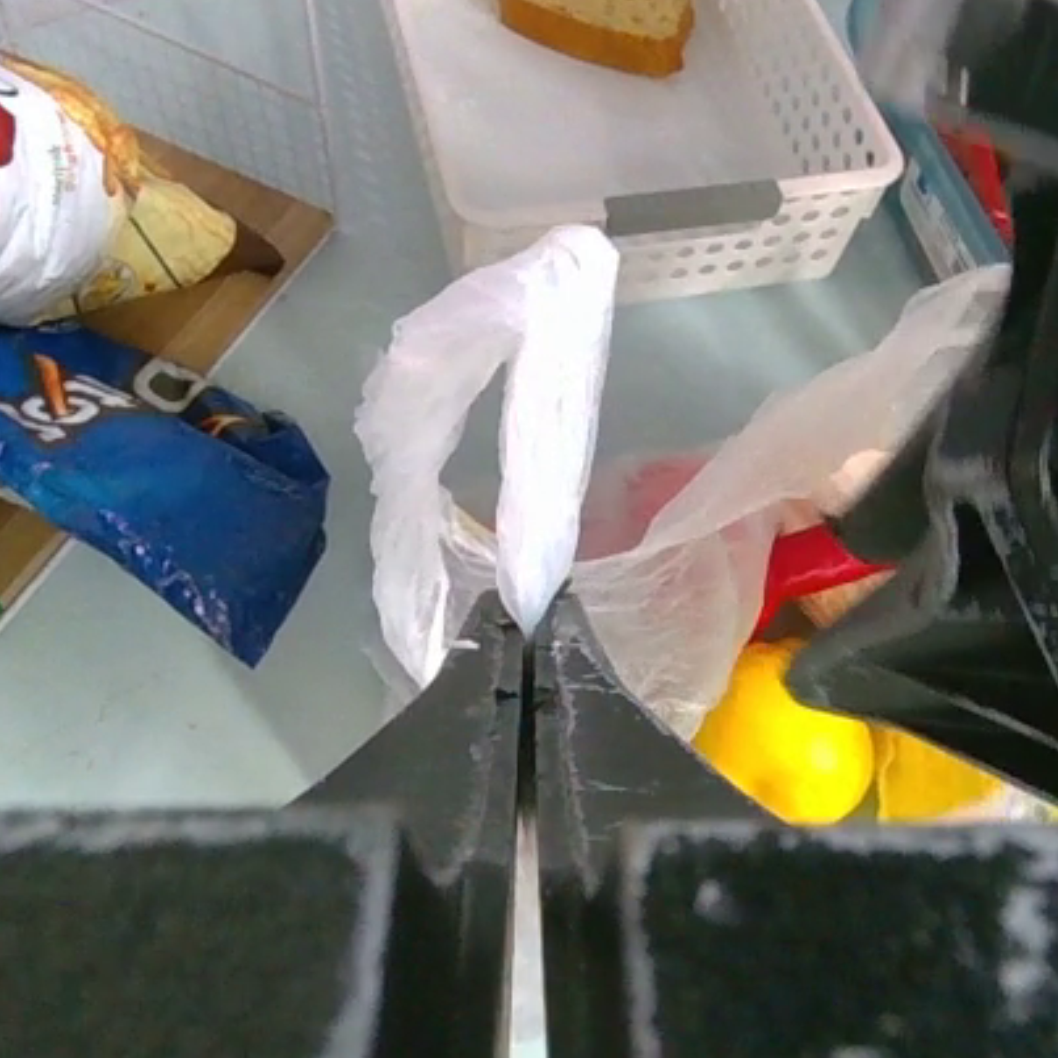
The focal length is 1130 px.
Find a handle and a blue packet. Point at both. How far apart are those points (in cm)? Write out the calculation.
Handle: at (728, 203), depth ≈ 49.2 cm
Blue packet: at (77, 426), depth ≈ 38.6 cm
Offset across the image ≈ 26.1 cm
Depth offset = 49.2 − 38.6 = 10.6 cm
Straight-line distance = √(offset across the image² + depth offset²) = √(26.1² + 10.6²) = 28.2 cm
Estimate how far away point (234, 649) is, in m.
0.359
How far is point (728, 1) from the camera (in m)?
0.642
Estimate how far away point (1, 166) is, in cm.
35.8
